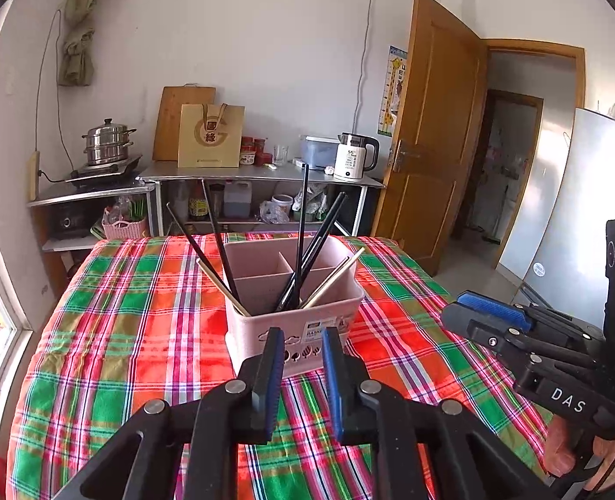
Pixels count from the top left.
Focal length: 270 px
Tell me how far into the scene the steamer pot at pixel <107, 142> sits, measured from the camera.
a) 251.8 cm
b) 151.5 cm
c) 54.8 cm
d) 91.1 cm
d) 91.1 cm
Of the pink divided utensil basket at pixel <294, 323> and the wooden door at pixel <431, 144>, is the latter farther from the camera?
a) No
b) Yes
b) Yes
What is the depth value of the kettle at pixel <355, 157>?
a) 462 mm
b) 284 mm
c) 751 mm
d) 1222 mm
d) 1222 mm
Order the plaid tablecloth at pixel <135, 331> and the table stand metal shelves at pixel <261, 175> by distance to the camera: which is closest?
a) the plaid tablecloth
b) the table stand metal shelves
a) the plaid tablecloth
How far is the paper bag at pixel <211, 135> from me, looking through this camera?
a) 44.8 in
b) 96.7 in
a) 44.8 in
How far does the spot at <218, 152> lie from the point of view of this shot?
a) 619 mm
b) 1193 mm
b) 1193 mm
